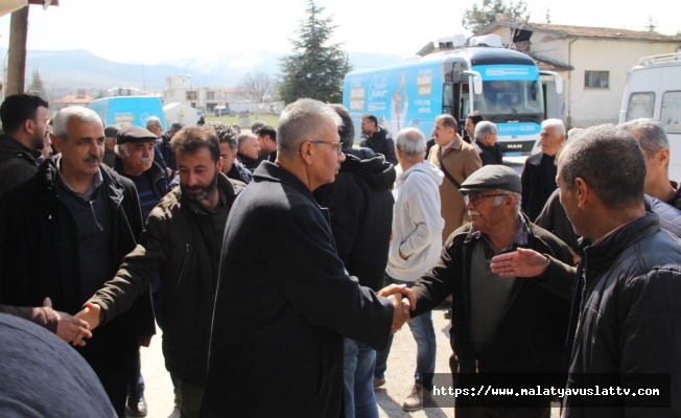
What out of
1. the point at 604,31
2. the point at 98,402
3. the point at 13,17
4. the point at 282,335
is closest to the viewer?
the point at 98,402

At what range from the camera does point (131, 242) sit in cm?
322

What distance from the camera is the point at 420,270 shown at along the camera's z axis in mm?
4402

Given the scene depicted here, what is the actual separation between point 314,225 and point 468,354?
1.28 meters

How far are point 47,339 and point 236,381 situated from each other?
1337mm

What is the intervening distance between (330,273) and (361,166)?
134cm

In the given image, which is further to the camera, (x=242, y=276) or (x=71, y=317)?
(x=71, y=317)

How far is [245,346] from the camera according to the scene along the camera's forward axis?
2.20m

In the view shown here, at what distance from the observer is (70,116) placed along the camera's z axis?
10.4 feet

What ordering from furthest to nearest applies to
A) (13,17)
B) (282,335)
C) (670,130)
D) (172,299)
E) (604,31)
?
(604,31)
(670,130)
(13,17)
(172,299)
(282,335)

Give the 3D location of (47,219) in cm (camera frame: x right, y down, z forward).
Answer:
(-158, 6, 293)

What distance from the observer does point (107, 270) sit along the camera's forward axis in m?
3.12

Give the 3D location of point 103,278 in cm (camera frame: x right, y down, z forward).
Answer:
(-136, 40, 311)

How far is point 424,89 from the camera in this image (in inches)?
730

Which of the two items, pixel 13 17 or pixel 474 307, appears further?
pixel 13 17

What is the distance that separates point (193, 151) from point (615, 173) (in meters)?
2.31

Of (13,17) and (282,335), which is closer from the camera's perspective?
(282,335)

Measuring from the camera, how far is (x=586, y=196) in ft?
6.32

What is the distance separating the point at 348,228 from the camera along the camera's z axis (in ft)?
10.9

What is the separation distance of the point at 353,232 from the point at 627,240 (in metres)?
1.75

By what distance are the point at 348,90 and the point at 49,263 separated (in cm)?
2320

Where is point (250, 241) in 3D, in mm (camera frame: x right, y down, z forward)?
(-363, 132, 2178)

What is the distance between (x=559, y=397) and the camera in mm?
2854
